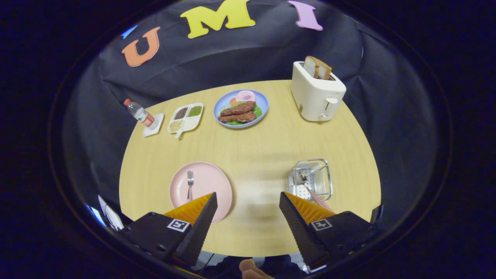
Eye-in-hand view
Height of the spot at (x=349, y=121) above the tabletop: 0.0 cm.
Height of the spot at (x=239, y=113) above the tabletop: 3.6 cm.
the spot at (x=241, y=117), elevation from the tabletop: 3.4 cm.
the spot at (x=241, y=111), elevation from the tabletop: 4.1 cm.
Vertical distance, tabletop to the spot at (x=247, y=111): 3.5 cm.
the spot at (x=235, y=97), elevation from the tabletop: 1.8 cm.
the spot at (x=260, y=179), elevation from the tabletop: 0.0 cm.
